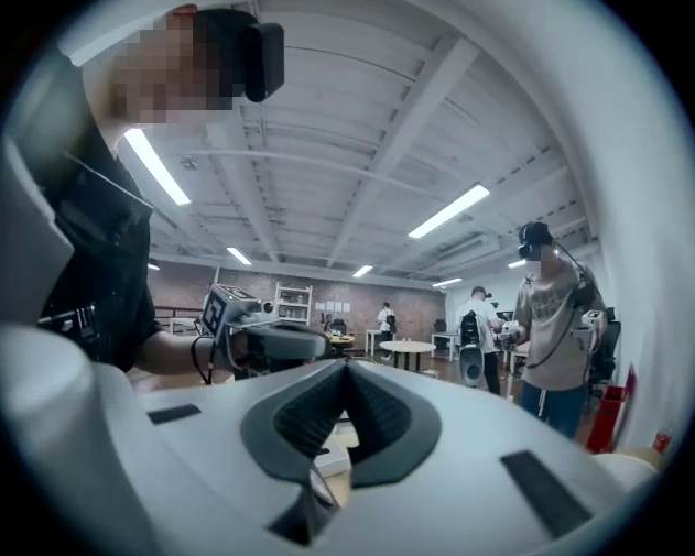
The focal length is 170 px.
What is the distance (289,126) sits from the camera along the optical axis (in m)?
1.289

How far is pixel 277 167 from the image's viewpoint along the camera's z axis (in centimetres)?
185.1

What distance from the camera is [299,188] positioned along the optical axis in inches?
88.39

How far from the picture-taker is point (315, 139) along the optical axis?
4.825 ft

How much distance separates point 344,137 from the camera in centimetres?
144.9

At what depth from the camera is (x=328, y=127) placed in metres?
1.336

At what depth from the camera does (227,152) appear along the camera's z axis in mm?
1121

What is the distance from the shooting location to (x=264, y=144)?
4.816 feet
